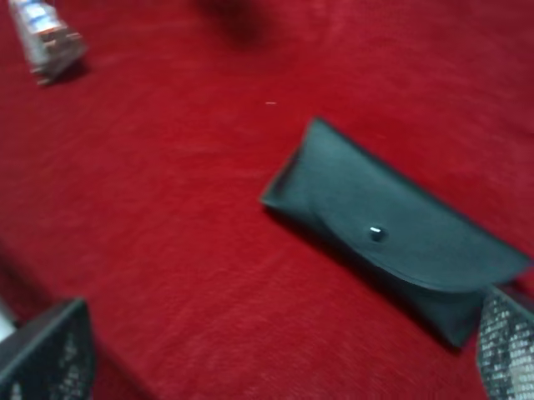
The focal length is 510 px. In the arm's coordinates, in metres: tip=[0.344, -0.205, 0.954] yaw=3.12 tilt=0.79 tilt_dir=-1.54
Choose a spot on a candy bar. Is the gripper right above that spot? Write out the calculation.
Candy bar: at (46, 33)
Spot straight below the gripper: (280, 378)
Error right in the picture ≈ -0.172 m
Error up in the picture ≈ 0.245 m
Picture right, in the arm's axes = (cos(yaw), sin(yaw)) = (cos(3.12), sin(3.12)) = (-1.000, 0.022)
Picture up, in the arm's axes = (-sin(yaw), cos(yaw)) = (-0.022, -1.000)
Move = error right · picture right + error up · picture up = -0.172 · (-1.000, 0.022) + 0.245 · (-0.022, -1.000) = (0.167, -0.249) m
Target = tip + move = (0.344, -0.205) + (0.167, -0.249) = (0.511, -0.454) m
Distance to move = √(0.167² + (-0.249)²) = 0.300 m
Lined up (within 0.02 m)? 0.300 ≥ 0.02, so no
